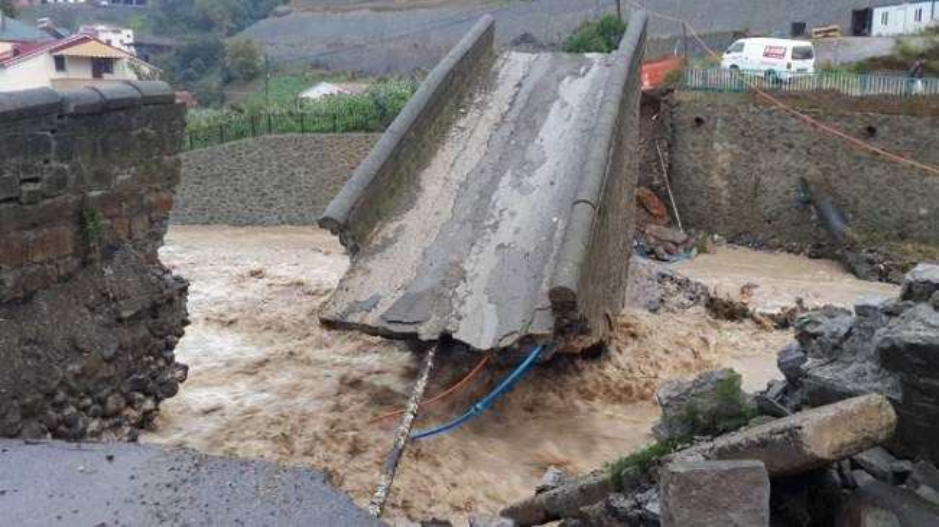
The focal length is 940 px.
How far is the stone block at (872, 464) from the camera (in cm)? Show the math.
Edge pixels: (853, 455), (893, 480)
True size ~ 22.5 cm
Size in the image = sqrt((893 - 853)**2 + (480 - 455)**2) = 47 px
Depth = focal length * true size / size in the image = 940 * 22.5 / 47 = 450.0 cm
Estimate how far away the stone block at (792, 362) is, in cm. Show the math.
Edge pixels: (792, 342), (792, 383)
True size ~ 26.0 cm
Size in the image = 383 - 342 = 41 px
Depth = focal length * true size / size in the image = 940 * 26.0 / 41 = 596.1 cm
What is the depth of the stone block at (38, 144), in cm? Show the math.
Edge pixels: (45, 132), (45, 160)
True size ~ 17.3 cm
Size in the image = 160 - 132 = 28 px
Depth = focal length * true size / size in the image = 940 * 17.3 / 28 = 580.8 cm
